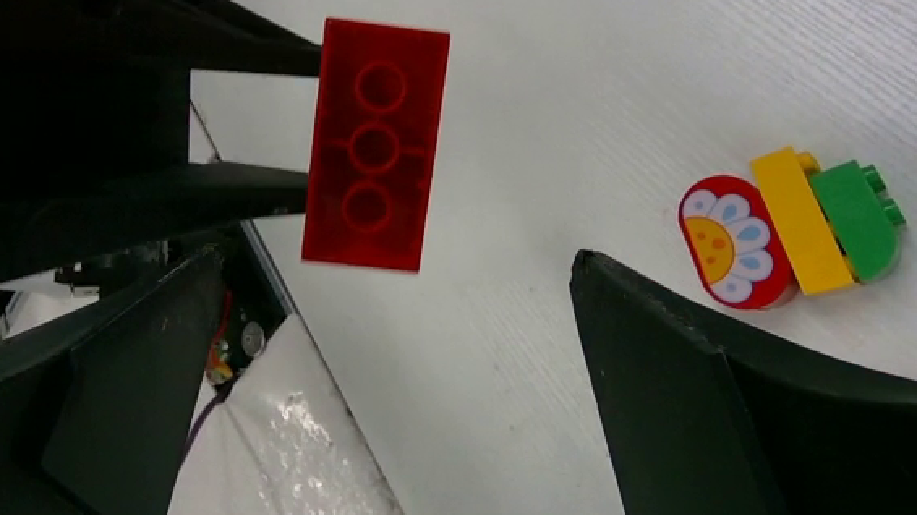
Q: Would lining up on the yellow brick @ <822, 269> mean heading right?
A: Yep
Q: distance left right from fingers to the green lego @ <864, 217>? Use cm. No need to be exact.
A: Right: 19cm
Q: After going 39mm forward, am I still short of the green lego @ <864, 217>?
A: Yep
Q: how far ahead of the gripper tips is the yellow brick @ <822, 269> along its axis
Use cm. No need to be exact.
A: 6cm
